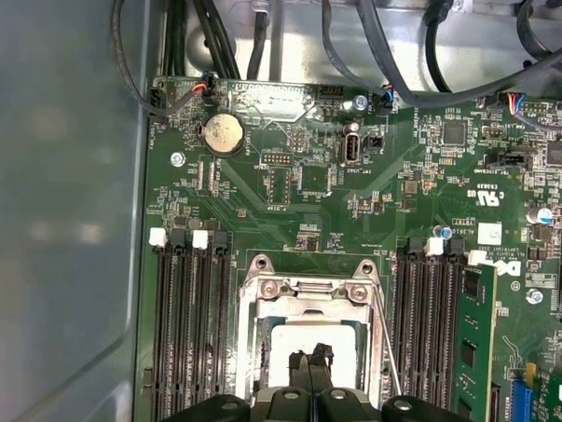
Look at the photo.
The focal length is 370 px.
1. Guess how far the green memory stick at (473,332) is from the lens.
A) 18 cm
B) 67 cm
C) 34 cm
A
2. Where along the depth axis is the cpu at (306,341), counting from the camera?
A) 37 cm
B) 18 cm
B
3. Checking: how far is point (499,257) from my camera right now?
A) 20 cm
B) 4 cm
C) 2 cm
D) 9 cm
A
